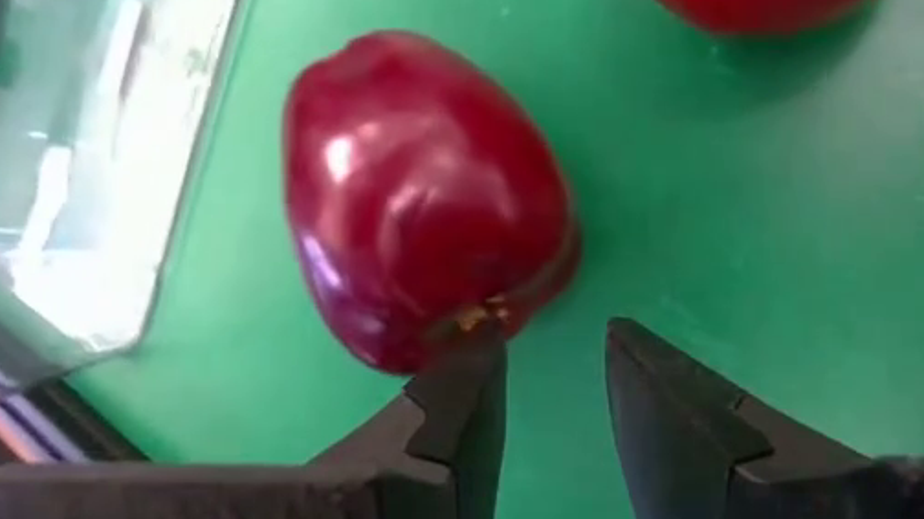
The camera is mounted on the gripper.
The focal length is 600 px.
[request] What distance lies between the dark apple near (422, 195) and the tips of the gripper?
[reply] 4.2 centimeters away.
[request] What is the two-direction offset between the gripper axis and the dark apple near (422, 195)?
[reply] Shift 2.8 centimeters to the left and 2.4 centimeters up.
